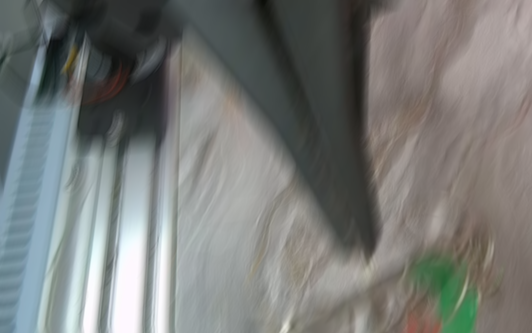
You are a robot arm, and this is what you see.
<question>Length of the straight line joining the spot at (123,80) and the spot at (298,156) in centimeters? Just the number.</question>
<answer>39.6</answer>
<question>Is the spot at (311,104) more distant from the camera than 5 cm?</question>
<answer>Yes.</answer>
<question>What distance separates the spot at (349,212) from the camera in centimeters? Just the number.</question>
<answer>11.0</answer>
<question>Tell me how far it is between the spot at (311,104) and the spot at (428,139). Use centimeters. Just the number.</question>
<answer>36.0</answer>
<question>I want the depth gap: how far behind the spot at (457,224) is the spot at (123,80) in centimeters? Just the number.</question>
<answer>8.5</answer>
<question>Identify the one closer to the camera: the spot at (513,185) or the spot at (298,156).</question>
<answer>spot at (298,156)</answer>
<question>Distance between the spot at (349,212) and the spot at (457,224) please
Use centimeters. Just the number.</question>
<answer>32.2</answer>
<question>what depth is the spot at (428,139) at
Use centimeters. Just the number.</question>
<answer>43.1</answer>
